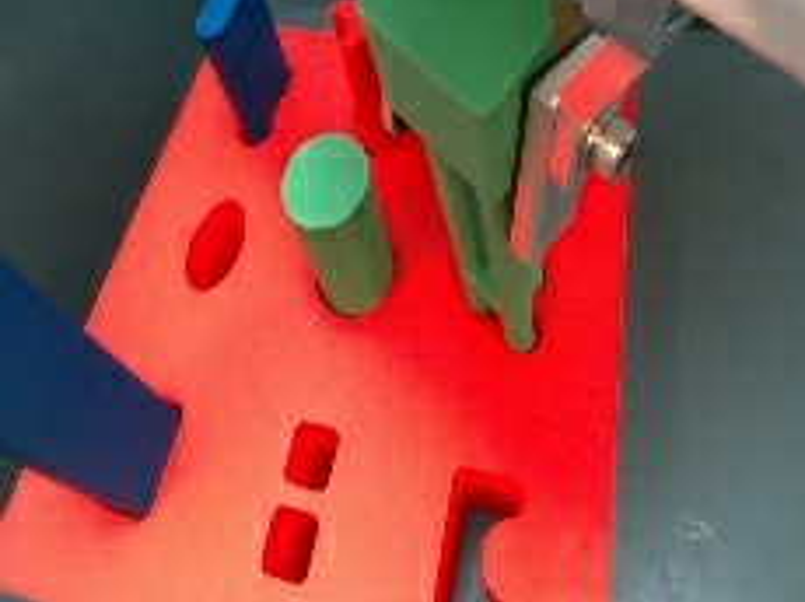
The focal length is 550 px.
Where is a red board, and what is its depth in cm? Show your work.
Position in the image: (295, 544)
Edges: (105, 290), (612, 484)
Apparent span = sqrt((612 - 105)**2 + (484 - 290)**2) = 543 px
True span ~ 22.6 cm
Distance from the camera = focal length * true span / apparent span = 550 * 22.6 / 543 = 22.9 cm
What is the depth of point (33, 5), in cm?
27.3
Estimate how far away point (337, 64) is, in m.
0.284
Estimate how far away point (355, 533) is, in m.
0.197
